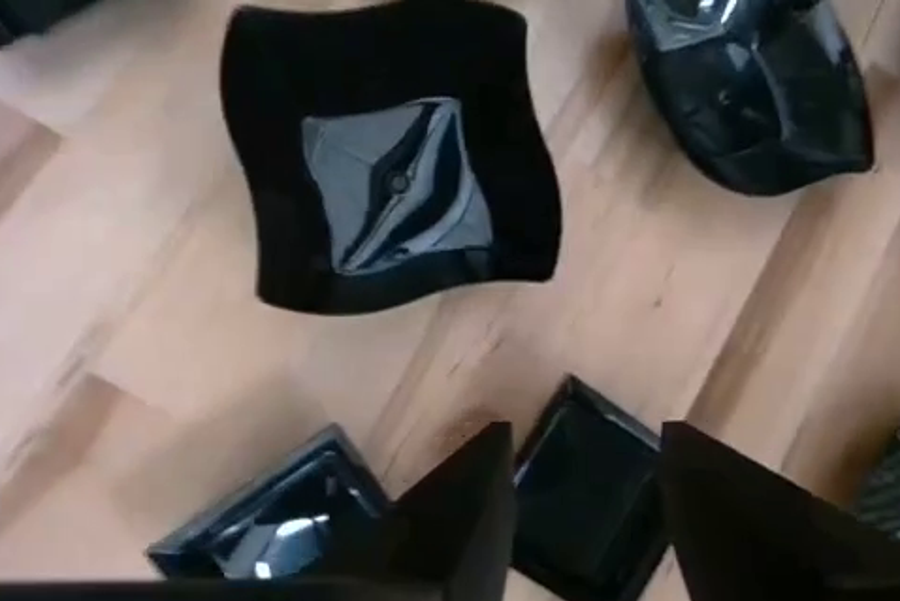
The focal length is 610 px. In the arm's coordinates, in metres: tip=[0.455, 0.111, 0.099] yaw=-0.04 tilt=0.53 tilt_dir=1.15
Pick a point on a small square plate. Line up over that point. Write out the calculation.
Small square plate: pixel (580, 500)
Spot straight below the gripper: (503, 432)
Error right in the image: about 0.026 m
Error up in the image: about -0.023 m
Image right, in the arm's axes = (cos(yaw), sin(yaw)) = (cos(-0.04), sin(-0.04)) = (0.999, -0.040)
Image up, in the arm's axes = (-sin(yaw), cos(yaw)) = (0.040, 0.999)
Move = error right * image right + error up * image up = 0.026 * (0.999, -0.040) + (-0.023) * (0.040, 0.999) = (0.025, -0.024) m
Target = tip + move = (0.455, 0.111) + (0.025, -0.024) = (0.480, 0.087) m
Length of the move = sqrt(0.025^2 + (-0.024)^2) = 0.035 m
Lined up to begin with (within 0.02 m)? 0.035 >= 0.02, so no
